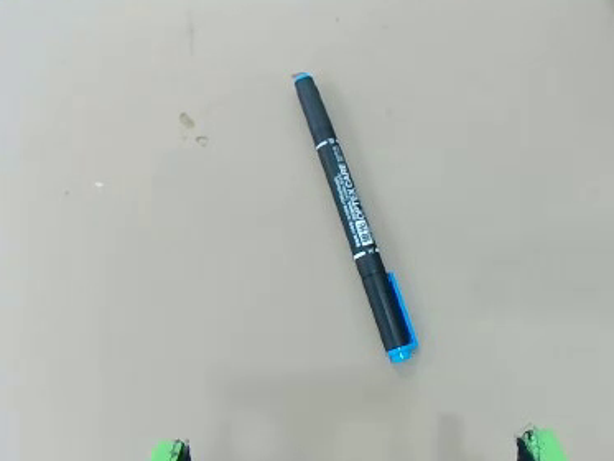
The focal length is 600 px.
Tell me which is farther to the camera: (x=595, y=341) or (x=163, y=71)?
(x=163, y=71)

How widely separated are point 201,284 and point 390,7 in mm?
158

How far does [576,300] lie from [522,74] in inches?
4.09

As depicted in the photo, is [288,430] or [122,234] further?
[122,234]

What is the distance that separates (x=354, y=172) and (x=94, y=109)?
14.0 cm

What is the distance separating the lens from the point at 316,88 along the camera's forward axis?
0.865 feet

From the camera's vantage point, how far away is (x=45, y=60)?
30.8 centimetres

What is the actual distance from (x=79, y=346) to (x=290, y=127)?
5.66 inches

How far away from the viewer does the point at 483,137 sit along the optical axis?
25.2cm

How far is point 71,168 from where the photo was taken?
0.949 feet

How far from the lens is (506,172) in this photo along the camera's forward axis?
0.810ft

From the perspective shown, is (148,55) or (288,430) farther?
(148,55)

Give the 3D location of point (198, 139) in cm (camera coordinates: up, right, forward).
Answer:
(4.4, -5.1, 27.8)

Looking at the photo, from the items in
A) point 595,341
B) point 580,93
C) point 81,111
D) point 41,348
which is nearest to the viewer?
point 595,341

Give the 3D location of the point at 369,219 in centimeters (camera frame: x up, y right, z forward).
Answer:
(0.5, 2.7, 25.4)

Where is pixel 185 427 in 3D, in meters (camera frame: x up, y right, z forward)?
(-0.087, -0.055, 0.252)

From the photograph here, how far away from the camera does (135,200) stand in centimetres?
27.8

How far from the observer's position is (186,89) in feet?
0.934

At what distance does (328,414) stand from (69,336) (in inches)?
5.15

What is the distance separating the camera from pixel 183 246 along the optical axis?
0.881 feet

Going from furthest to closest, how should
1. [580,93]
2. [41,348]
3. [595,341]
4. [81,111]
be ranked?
[81,111] > [41,348] > [580,93] > [595,341]

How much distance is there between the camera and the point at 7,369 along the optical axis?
27.6cm

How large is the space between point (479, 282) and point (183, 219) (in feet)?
0.442
